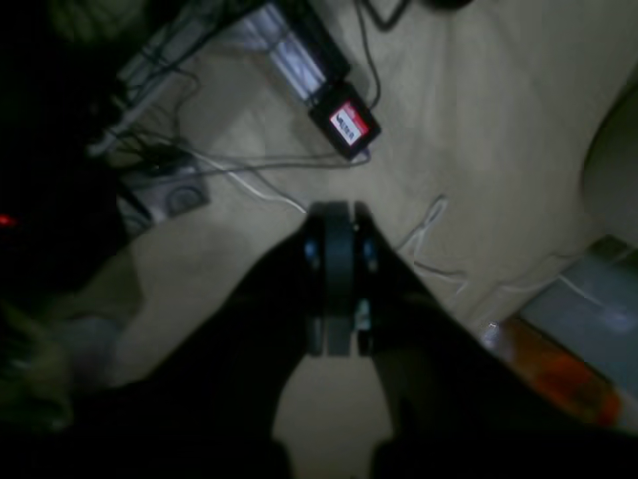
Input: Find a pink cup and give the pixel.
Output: can't see any pink cup
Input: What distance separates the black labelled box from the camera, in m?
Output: 0.66 m
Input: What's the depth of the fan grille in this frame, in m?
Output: not in this picture
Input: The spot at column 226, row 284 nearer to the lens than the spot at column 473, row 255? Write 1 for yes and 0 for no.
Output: 1
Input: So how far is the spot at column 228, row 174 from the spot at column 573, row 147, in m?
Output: 0.97 m
